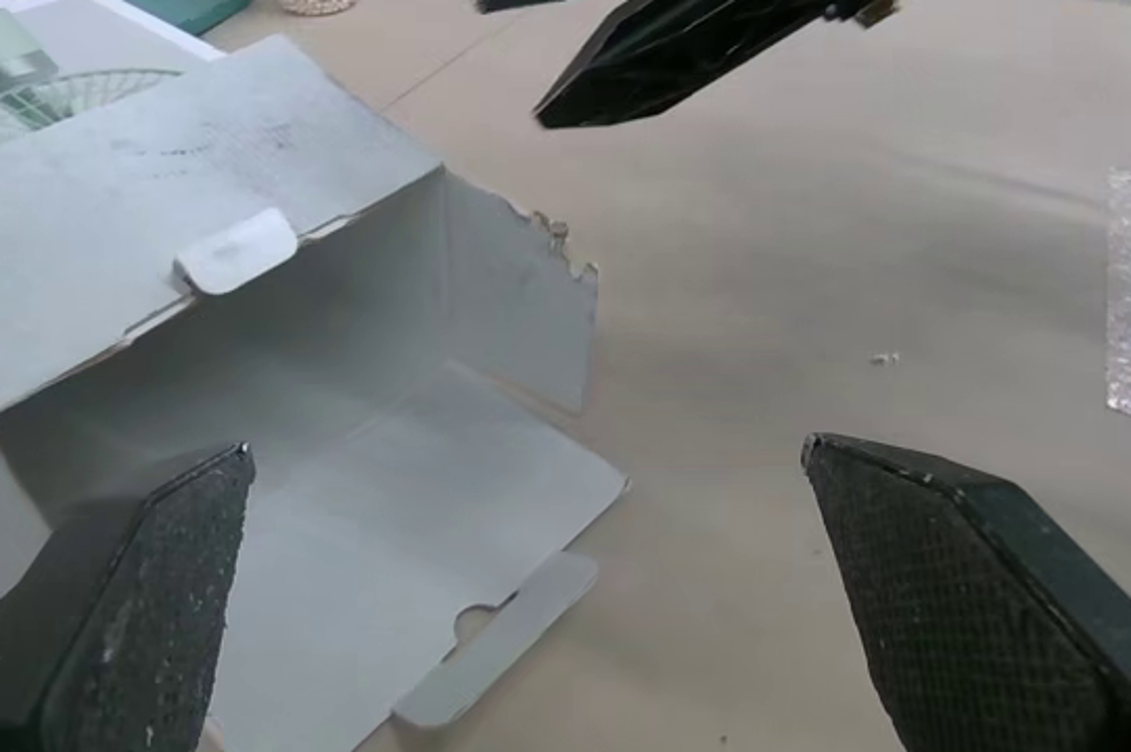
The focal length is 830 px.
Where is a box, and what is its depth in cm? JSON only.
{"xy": [220, 257], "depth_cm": 21.2}
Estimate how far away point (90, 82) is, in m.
0.29
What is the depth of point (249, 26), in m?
0.52
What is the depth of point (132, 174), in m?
0.23
